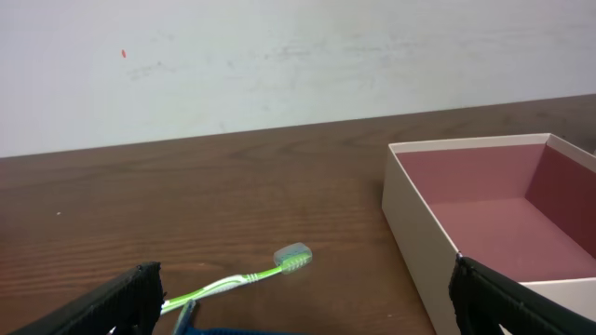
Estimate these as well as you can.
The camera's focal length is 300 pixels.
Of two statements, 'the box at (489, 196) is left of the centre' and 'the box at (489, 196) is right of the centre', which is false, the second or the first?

the first

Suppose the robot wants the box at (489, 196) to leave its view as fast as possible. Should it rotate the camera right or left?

left

